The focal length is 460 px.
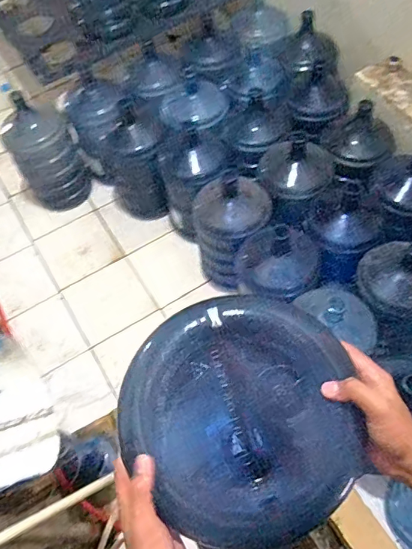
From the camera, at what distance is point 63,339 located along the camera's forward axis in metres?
1.734

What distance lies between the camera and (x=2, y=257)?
6.415 ft

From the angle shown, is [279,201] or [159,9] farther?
[159,9]

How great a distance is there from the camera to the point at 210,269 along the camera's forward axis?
1679 millimetres

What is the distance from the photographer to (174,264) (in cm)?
182.2

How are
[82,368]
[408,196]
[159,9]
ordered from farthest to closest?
[159,9]
[82,368]
[408,196]

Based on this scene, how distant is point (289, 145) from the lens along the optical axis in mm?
1575

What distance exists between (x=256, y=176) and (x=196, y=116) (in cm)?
39.3

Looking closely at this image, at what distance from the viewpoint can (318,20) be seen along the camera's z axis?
6.376 ft

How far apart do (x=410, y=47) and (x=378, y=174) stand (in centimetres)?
51.1

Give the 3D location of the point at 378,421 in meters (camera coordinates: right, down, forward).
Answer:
(0.164, 0.140, 0.421)

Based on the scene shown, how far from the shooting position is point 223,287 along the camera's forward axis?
1656mm

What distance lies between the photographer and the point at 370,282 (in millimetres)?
1319

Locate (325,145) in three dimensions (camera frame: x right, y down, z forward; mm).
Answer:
(408, -436, 1597)

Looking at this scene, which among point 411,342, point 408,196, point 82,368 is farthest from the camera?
point 82,368

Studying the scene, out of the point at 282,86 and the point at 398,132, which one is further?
the point at 282,86

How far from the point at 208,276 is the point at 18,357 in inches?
35.30

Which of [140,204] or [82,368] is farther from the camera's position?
[140,204]

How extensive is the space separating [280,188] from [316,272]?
0.341 metres

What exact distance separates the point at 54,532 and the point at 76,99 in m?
1.592

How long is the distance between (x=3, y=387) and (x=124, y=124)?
45.66 inches

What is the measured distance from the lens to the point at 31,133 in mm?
1911

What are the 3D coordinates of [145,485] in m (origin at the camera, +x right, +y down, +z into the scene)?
(-0.055, 0.191, 0.402)
